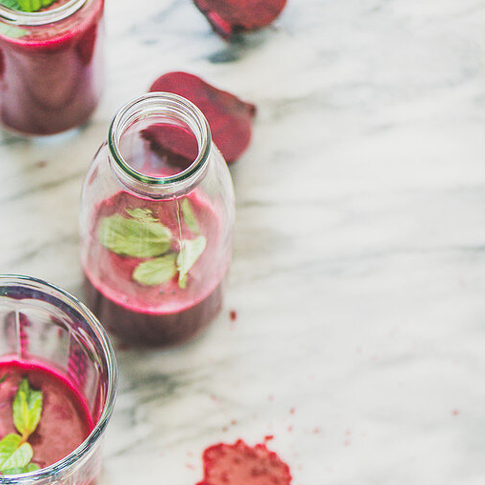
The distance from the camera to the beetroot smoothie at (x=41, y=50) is 26.3 inches.
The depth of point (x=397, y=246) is 28.7 inches.
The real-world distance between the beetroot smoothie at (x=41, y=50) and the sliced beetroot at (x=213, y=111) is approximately 3.7 inches.
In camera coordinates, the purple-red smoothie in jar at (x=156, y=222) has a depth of 25.3 inches.
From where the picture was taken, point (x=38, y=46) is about 26.2 inches away.
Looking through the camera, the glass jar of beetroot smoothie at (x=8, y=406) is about 26.6 inches away.
